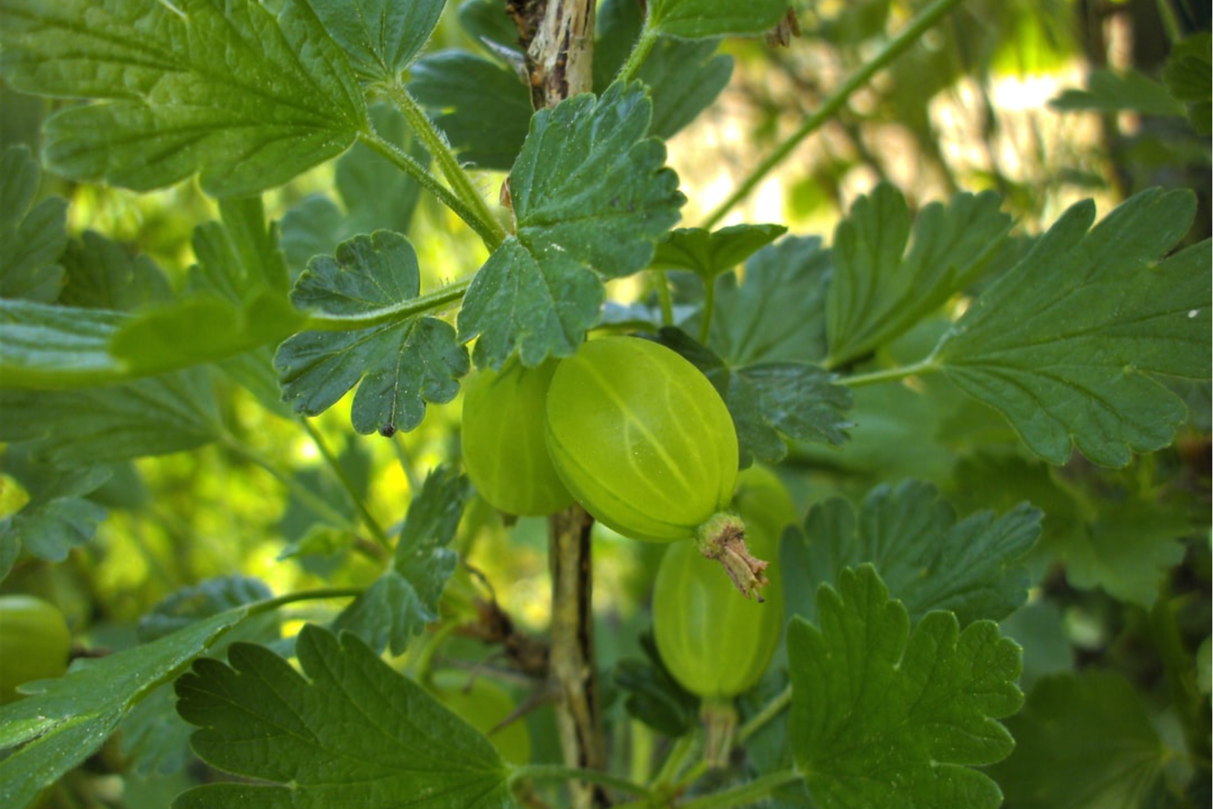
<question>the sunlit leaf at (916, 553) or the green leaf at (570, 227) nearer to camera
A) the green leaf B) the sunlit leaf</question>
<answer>A</answer>
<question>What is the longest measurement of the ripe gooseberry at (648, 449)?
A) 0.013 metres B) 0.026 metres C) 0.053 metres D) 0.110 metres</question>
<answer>B</answer>
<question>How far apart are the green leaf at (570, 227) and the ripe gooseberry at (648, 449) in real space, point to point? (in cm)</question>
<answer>2.0 centimetres.</answer>
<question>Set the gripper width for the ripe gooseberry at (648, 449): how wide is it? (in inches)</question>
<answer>0.6 inches.</answer>
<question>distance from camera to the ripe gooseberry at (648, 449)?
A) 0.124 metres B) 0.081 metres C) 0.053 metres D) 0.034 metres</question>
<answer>A</answer>
